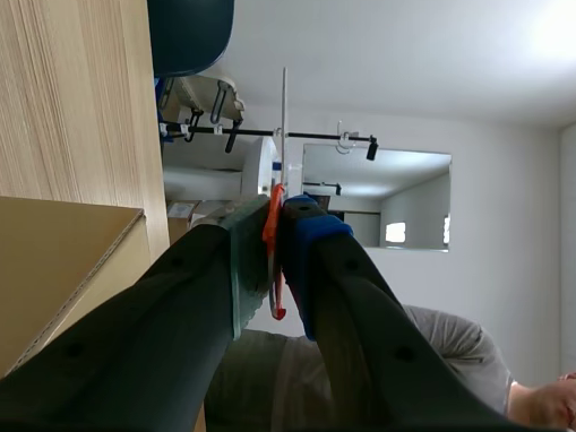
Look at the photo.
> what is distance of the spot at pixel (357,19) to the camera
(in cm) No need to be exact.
Roughly 158 centimeters.
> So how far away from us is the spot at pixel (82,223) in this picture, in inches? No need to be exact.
The spot at pixel (82,223) sits about 7 inches away.
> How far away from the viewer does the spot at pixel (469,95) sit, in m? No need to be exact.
Maybe 2.14 meters.
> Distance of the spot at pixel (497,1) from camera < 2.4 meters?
yep
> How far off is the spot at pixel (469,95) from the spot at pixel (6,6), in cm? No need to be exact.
It's about 222 centimeters.
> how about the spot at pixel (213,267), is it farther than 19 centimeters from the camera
nope
